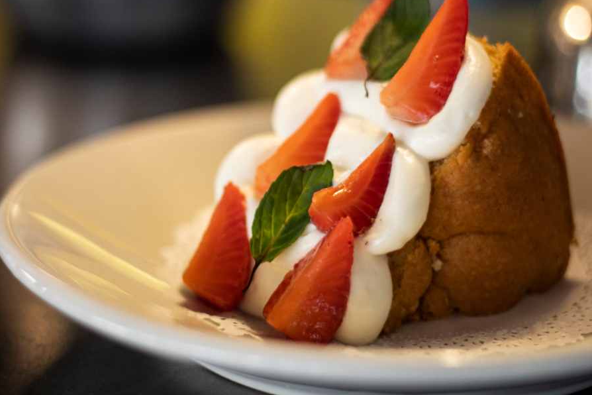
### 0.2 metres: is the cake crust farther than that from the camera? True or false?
True.

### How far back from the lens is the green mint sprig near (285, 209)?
0.351 metres.

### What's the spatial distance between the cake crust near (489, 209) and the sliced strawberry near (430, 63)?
0.039 metres.

